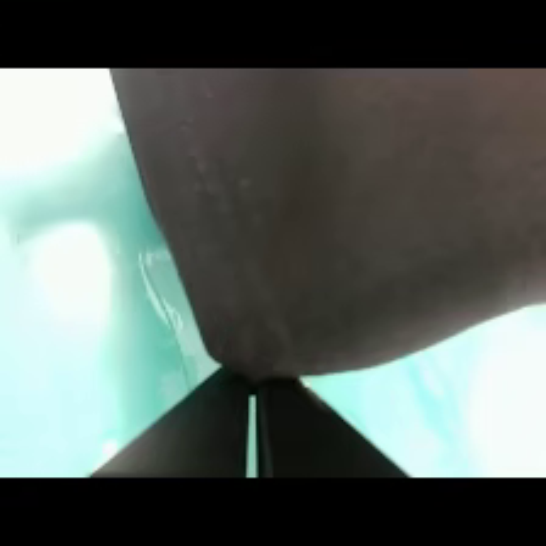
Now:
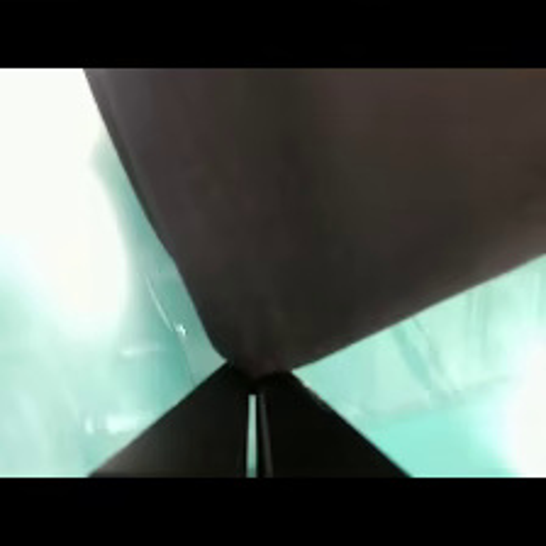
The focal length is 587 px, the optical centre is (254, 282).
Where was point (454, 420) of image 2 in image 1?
out of view
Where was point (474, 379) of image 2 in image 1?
out of view
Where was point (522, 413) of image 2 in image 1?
out of view
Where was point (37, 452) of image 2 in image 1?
out of view
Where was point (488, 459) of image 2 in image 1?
out of view
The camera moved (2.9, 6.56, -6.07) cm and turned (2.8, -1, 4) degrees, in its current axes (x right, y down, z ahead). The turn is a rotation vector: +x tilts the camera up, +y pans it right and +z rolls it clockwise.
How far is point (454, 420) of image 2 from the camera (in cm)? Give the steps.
Same point in image 1: out of view, so can't triangulate
Estimated depth ≈ 38.8 cm
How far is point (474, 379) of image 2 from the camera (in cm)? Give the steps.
Same point in image 1: out of view, so can't triangulate
Estimated depth ≈ 37.9 cm
